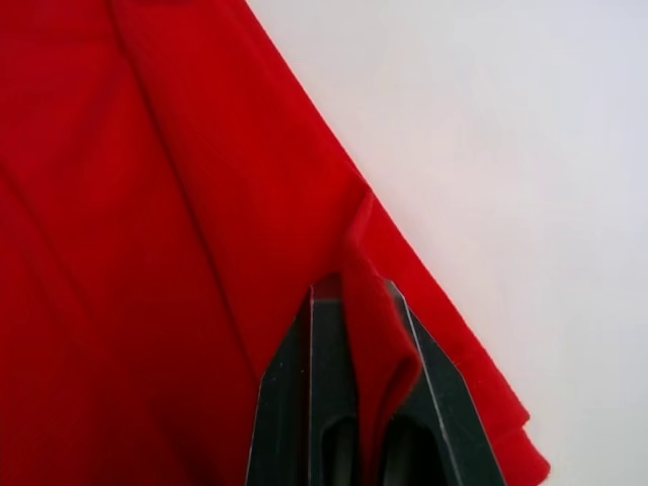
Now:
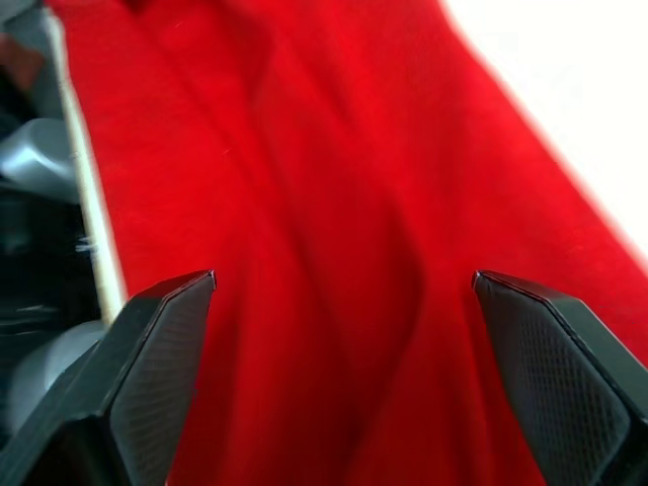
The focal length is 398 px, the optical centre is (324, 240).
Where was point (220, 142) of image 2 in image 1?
out of view
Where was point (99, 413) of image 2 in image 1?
on the gripper
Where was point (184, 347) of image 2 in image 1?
on the gripper
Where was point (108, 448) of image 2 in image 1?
on the gripper
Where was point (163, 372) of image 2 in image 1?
on the gripper
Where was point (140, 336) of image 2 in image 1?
on the gripper
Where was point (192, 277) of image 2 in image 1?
on the gripper
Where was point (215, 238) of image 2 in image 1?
out of view
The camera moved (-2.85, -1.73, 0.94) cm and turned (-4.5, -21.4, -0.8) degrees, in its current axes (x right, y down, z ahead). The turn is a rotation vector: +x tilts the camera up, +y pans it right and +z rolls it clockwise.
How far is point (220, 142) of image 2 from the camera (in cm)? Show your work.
Same point in image 1: out of view, so can't triangulate
Depth ≈ 14.1 cm
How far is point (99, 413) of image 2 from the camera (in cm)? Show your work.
Same point in image 1: it moves with the camera, so can't triangulate
Depth ≈ 5.3 cm
